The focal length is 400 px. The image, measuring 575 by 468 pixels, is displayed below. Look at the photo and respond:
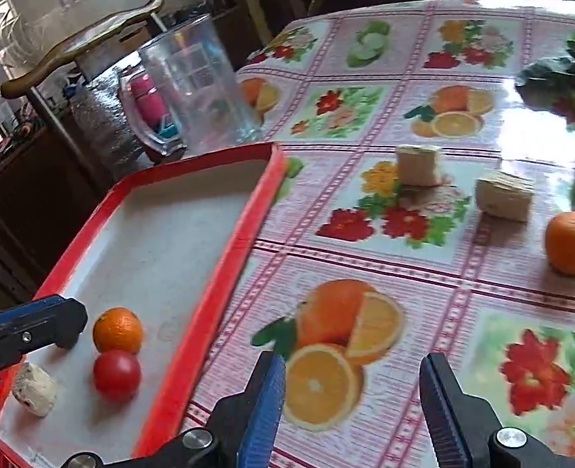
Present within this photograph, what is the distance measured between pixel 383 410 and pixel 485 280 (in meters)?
0.088

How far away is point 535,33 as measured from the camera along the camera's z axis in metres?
0.335

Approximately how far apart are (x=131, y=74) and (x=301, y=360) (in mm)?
321

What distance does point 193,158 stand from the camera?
0.381 metres

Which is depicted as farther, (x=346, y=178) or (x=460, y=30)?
(x=460, y=30)

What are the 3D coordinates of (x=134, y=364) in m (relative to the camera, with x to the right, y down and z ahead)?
(-0.094, 0.075, 0.220)

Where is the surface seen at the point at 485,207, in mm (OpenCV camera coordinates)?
(116, -17, 216)

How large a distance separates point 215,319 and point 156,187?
8.90 inches

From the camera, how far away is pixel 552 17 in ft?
1.094

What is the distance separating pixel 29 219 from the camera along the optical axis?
1086 millimetres

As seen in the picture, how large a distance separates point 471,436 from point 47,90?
1539 millimetres

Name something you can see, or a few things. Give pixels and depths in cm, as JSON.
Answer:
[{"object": "worktop", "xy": [565, 332], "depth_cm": 15.2}]

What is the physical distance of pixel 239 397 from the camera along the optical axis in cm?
9.4

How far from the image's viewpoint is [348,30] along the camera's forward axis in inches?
18.47

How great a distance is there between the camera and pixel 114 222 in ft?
1.309

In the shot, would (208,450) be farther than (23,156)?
No

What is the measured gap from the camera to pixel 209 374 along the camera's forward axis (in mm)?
219

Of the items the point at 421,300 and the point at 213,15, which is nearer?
the point at 421,300
